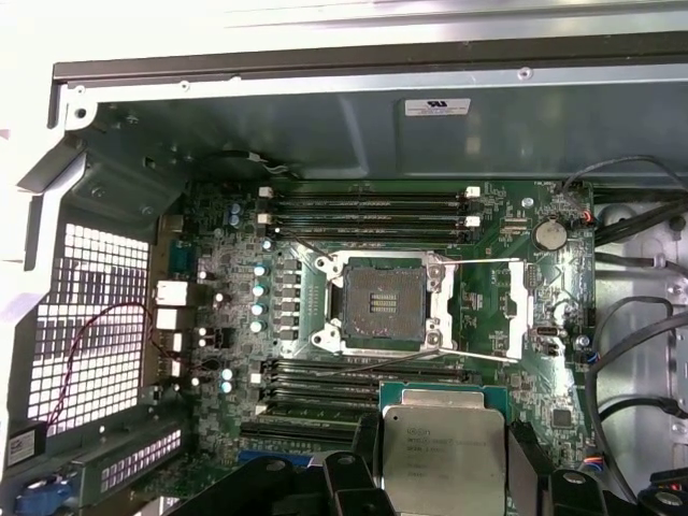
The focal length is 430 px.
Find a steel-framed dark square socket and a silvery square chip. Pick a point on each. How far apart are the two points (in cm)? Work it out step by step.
Steel-framed dark square socket: pixel (384, 304), depth ≈ 29.0 cm
Silvery square chip: pixel (442, 457), depth ≈ 14.3 cm
Difference in the image plane ≈ 3.9 cm
Depth difference = 29.0 − 14.3 = 14.7 cm
Distance = √(difference in the image plane² + depth difference²) = √(3.9² + 14.7²) = 15.2 cm
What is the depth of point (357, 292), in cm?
29.4
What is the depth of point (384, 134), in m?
0.226
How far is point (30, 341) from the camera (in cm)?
18.4
